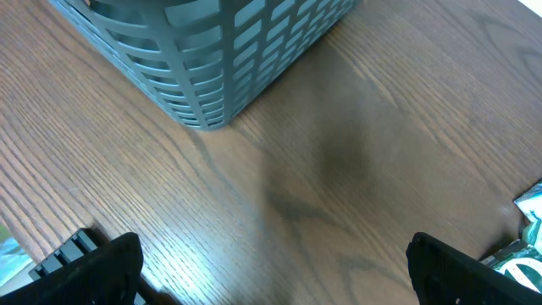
Along where the gripper points, the separation between its tips and the basket at (200,51) is 10.8 cm.
The lateral shift required before the jaws line up with the basket at (200,51) is 4.4 cm to the left.
